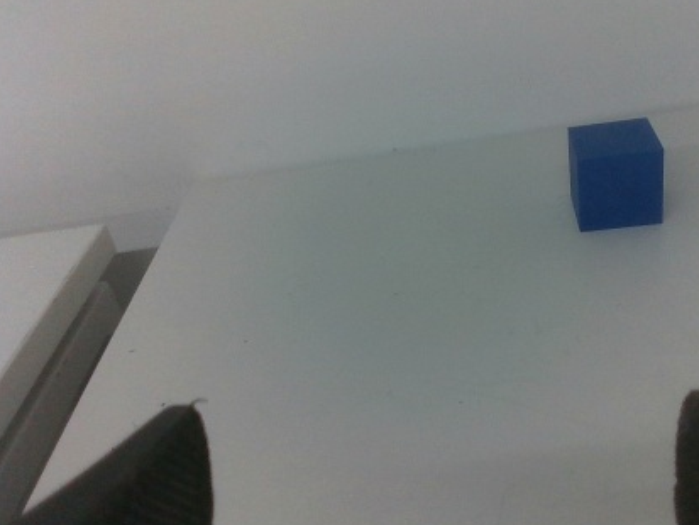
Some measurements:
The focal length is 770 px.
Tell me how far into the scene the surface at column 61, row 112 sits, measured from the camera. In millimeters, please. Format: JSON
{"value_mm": 632}
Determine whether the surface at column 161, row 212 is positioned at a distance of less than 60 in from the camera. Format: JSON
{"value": true}
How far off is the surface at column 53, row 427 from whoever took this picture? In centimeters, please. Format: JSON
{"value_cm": 46.5}
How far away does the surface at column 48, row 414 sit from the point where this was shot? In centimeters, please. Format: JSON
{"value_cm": 47.3}
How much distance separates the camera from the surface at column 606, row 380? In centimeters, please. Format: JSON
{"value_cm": 35.7}
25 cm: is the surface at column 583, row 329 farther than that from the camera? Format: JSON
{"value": true}
